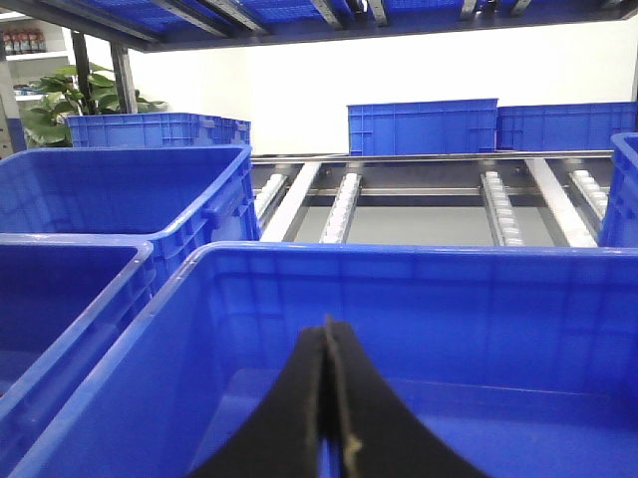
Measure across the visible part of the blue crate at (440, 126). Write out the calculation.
True span ~ 42.0 cm
Opposite edges: (349, 130), (494, 125)
Span in the image = sqrt((494 - 349)**2 + (130 - 125)**2) = 145 px
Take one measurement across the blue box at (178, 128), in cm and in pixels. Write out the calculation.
True span ~ 65.6 cm
Opposite edges: (71, 132), (249, 127)
Span in the image = sqrt((249 - 71)**2 + (132 - 127)**2) = 178 px
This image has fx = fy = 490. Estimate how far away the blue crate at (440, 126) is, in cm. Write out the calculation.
Depth = focal length * true span / span in the image = 490 * 42.0 / 145 = 141.9 cm
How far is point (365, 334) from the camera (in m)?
0.502
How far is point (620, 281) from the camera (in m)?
0.427
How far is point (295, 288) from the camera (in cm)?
49.2
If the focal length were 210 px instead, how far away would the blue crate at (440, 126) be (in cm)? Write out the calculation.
Depth = focal length * true span / span in the image = 210 * 42.0 / 145 = 60.8 cm
